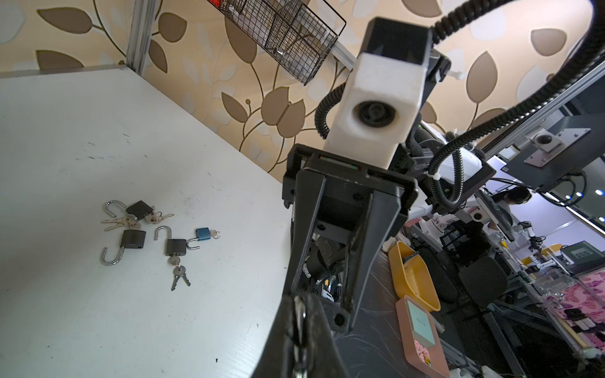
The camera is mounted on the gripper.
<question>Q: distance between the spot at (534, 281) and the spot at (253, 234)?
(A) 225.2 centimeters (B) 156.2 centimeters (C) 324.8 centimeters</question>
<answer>C</answer>
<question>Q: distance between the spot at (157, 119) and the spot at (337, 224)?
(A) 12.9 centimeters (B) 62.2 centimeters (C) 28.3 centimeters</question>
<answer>B</answer>
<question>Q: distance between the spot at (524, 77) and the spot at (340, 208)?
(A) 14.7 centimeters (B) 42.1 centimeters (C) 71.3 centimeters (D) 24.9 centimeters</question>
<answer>C</answer>
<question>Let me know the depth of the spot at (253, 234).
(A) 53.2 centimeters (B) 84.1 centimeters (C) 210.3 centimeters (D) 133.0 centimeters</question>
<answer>A</answer>
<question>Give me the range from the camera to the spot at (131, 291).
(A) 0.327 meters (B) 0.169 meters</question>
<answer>A</answer>
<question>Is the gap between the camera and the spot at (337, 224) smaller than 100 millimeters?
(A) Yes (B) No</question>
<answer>B</answer>
